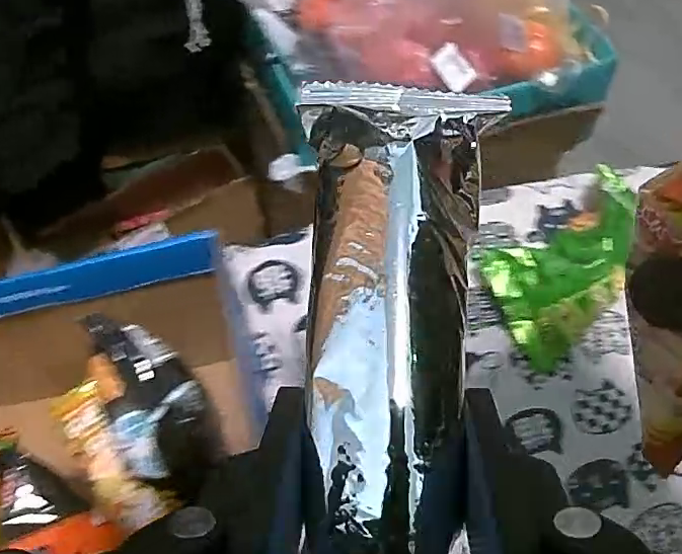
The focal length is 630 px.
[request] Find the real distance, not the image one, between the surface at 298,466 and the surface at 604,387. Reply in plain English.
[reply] The 3D distance between the surface at 298,466 and the surface at 604,387 comes to 31.4 cm.
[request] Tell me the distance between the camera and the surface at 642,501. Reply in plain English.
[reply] Measured from the camera, the surface at 642,501 is 31.6 cm away.
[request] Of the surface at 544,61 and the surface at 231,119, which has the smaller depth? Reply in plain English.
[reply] For the surface at 544,61 versus the surface at 231,119, closer to the camera is the surface at 544,61.
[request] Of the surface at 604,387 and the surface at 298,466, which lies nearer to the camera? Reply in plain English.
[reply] Depth-wise, of the surface at 604,387 and the surface at 298,466, the nearer is the surface at 298,466.
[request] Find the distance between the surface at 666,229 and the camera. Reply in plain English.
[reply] Looking through the camera, the surface at 666,229 is about 13.2 cm away.
